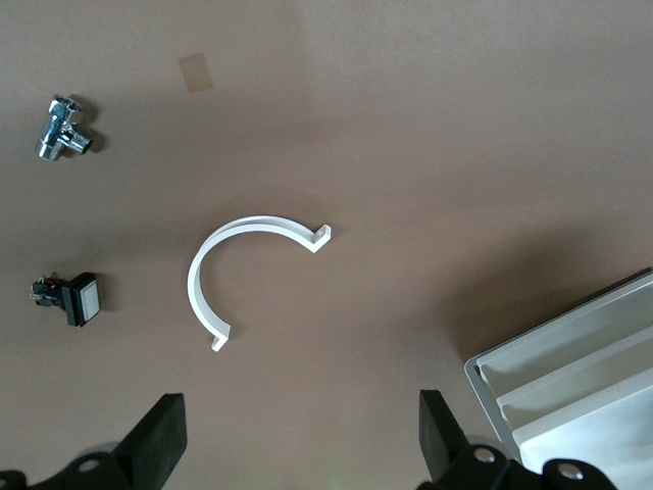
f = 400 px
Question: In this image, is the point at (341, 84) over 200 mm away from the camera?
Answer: Yes.

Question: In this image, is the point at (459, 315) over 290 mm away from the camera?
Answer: Yes.

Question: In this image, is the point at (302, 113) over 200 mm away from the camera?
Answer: Yes.

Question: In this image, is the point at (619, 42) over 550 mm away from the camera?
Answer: No.

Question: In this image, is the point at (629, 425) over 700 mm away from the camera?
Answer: No.

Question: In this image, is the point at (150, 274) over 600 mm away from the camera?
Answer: No.

